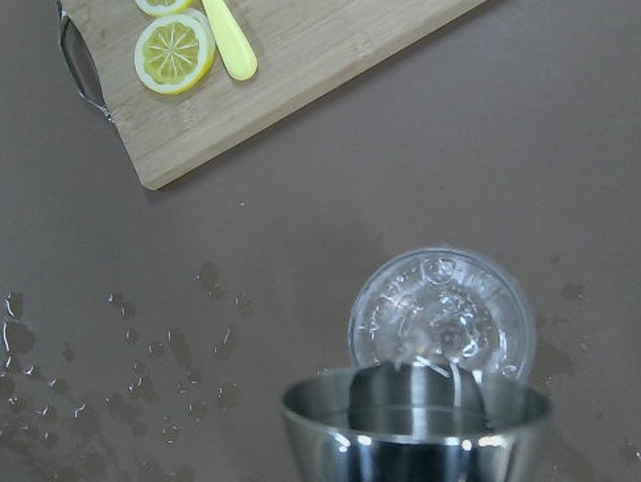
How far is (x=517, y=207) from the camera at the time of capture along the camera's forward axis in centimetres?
39.9

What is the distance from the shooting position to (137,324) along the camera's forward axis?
17.92 inches

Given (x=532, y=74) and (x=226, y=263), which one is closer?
(x=532, y=74)

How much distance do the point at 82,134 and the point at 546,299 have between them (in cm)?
36.5

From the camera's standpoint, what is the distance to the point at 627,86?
393 millimetres

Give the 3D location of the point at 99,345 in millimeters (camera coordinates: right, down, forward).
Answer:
(-163, 77, 460)

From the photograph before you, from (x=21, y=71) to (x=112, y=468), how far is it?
0.320 metres

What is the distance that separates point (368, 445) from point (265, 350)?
0.726 ft

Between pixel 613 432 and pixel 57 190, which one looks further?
pixel 57 190

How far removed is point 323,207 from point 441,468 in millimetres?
242

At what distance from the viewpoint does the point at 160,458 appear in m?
0.435

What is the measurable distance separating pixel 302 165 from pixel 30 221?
8.71 inches

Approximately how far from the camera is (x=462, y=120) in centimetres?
41.7

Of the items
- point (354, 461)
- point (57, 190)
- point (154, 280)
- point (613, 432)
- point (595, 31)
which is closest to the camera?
point (354, 461)

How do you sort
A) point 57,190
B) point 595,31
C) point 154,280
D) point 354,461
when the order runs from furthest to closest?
point 57,190 > point 154,280 > point 595,31 > point 354,461

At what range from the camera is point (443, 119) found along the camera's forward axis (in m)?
0.420

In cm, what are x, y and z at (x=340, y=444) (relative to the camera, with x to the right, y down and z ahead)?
(0.7, 7.3, 21.8)

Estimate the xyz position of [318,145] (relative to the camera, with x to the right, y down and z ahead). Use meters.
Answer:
(-0.001, -0.067, 0.440)

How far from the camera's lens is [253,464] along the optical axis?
16.43 inches

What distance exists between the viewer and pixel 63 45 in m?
0.504

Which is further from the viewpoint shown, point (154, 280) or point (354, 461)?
point (154, 280)

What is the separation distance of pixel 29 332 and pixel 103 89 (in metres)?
0.192

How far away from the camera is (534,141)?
40.2 cm
